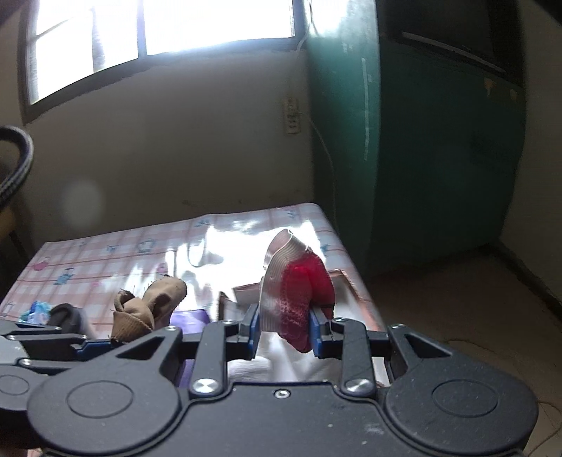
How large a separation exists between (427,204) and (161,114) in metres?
1.103

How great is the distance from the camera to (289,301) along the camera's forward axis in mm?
129

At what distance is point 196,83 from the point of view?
907 millimetres

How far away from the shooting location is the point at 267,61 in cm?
92.2

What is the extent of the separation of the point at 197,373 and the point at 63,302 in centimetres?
56.4

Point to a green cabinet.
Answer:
(421, 148)

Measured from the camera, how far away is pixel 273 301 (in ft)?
0.421

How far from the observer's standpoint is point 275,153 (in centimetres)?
115.6

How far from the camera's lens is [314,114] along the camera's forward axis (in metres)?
1.019

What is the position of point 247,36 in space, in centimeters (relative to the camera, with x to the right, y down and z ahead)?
(-15.7, -94.7, 88.2)

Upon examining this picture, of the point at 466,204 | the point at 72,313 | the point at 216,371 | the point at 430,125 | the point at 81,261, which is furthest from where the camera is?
the point at 466,204

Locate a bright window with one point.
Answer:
(158,31)

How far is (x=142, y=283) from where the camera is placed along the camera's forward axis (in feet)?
1.467

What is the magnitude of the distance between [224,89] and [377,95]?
27.45 inches

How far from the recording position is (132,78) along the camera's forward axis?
0.810 m

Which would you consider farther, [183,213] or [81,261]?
[183,213]

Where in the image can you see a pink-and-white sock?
(299, 291)

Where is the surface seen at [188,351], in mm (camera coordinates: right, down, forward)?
(-34, 37, 85)

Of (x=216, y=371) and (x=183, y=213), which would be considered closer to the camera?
(x=216, y=371)

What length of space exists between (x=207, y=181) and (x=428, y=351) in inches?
47.42
